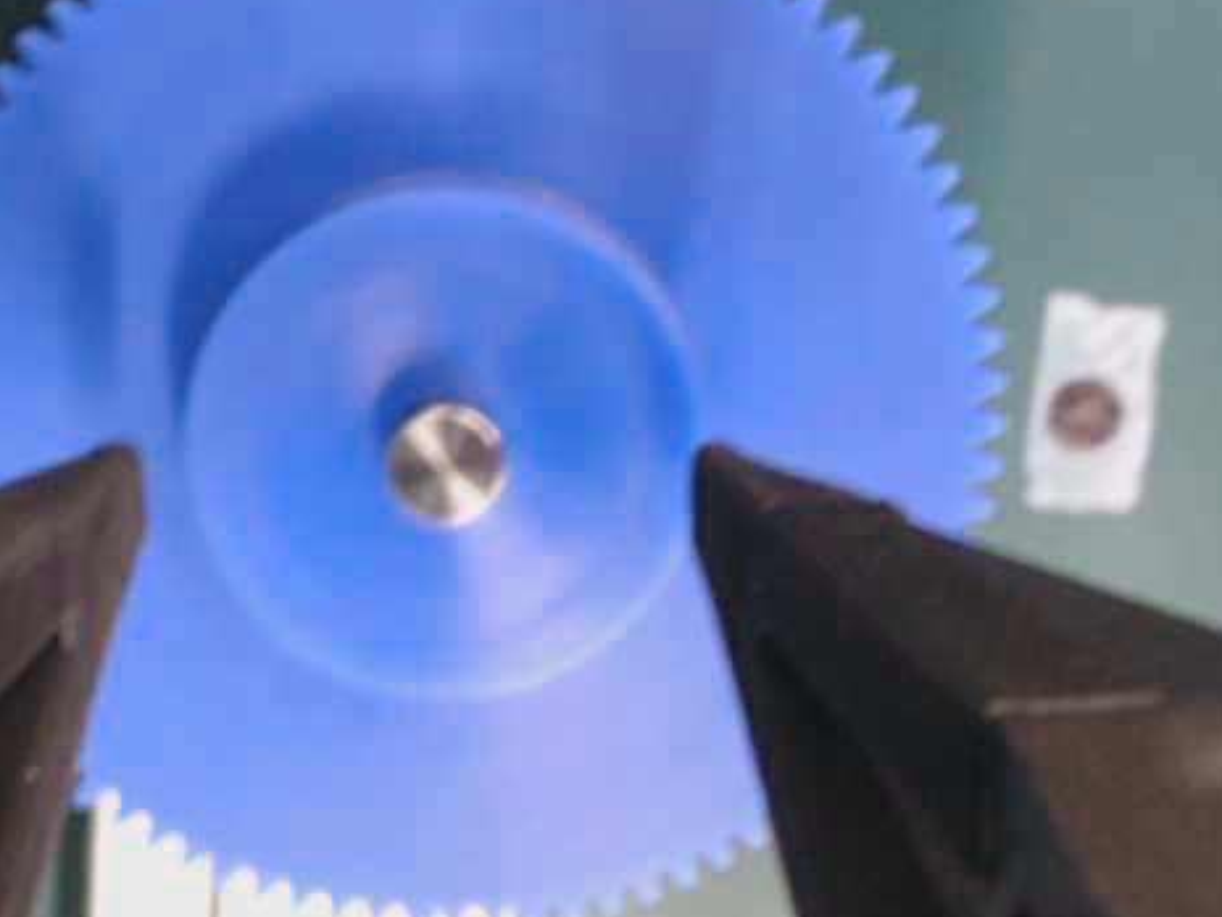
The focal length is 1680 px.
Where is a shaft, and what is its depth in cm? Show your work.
Pixel: (443, 459)
Edges: (406, 420), (490, 504)
Span in pixels = √((490 − 406)² + (504 − 420)²) = 119 px
True span ≈ 1.2 cm
Depth = focal length × true span ÷ span in pixels = 1680 × 1.2 ÷ 119 = 16.9 cm
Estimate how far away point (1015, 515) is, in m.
0.257
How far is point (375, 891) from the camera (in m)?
0.200
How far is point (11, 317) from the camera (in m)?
0.184
